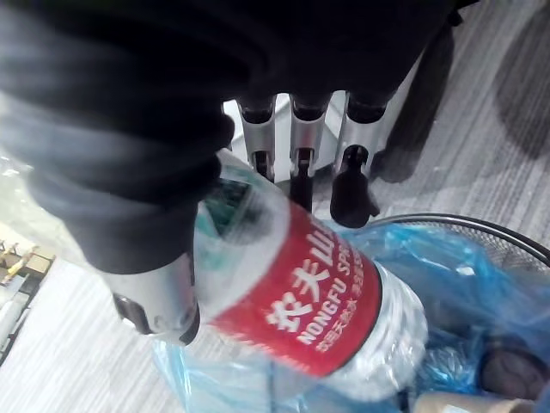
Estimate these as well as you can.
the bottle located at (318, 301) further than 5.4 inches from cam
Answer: no
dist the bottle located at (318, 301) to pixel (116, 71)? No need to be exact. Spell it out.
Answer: three inches
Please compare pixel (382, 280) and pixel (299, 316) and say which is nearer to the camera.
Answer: pixel (299, 316)
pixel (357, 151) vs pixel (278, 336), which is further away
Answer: pixel (357, 151)
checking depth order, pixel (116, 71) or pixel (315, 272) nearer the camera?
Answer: pixel (116, 71)
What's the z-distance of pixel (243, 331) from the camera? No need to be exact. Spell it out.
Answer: three inches
